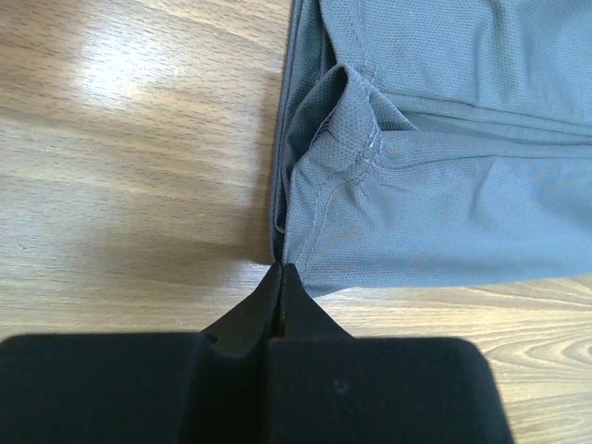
- The grey shirt at (444, 185) to point (140, 273), how far (cm)?
- roughly 15.2 centimeters
- Find the distance between the table at (120, 79) and the camera. [cm]
- roughly 12.9 centimeters
- From the camera's point of view, is point (472, 216) or point (320, 175) farther away?
- point (472, 216)
- what depth is the grey shirt at (444, 185) at
[cm]
- roughly 18.7 centimeters
